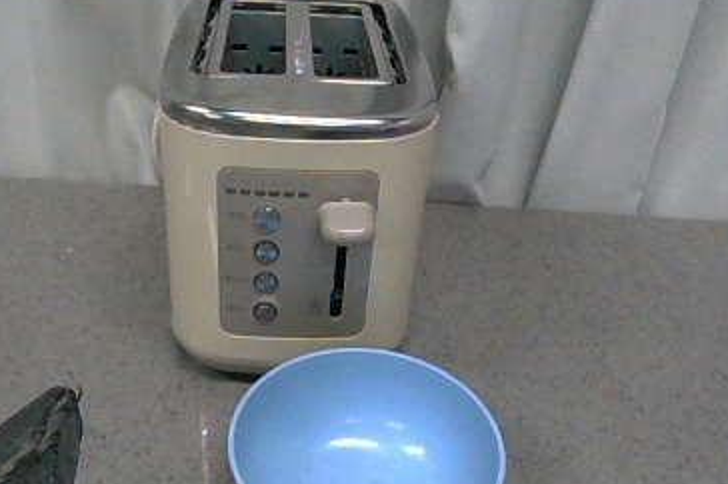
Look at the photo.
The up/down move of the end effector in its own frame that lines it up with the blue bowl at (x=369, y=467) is 25.1 cm down.
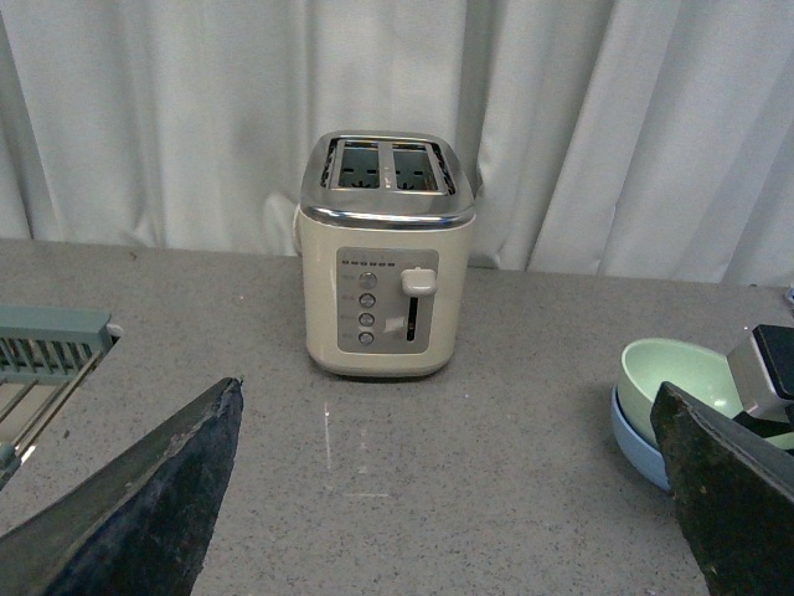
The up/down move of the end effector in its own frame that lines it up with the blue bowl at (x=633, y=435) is 21.4 cm down.
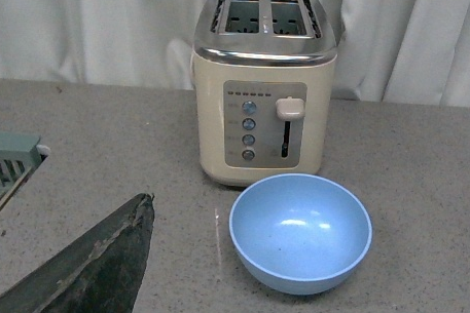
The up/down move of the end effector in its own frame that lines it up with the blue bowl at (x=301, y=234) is 25.1 cm down.
